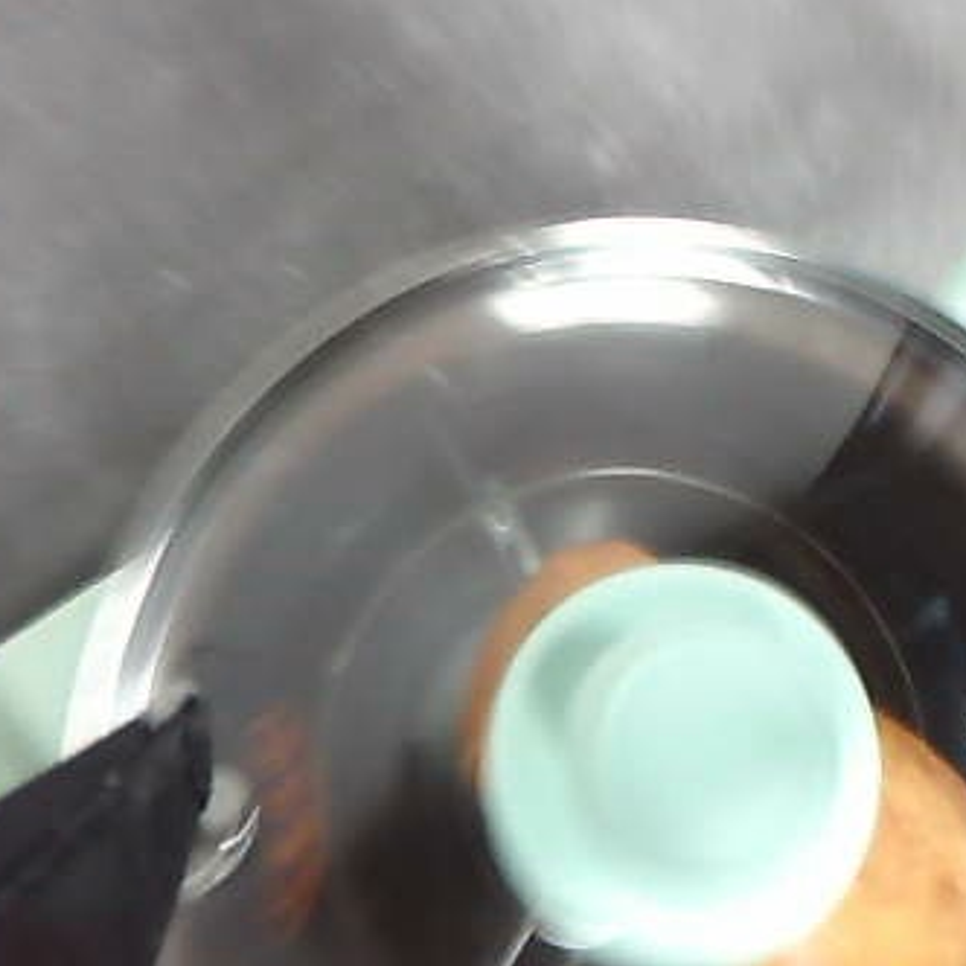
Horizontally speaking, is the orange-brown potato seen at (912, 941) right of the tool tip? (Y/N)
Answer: Y
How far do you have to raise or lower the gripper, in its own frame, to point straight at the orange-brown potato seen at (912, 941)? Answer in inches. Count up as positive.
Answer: -2.8
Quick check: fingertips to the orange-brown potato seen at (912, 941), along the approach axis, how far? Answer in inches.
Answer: 2.1
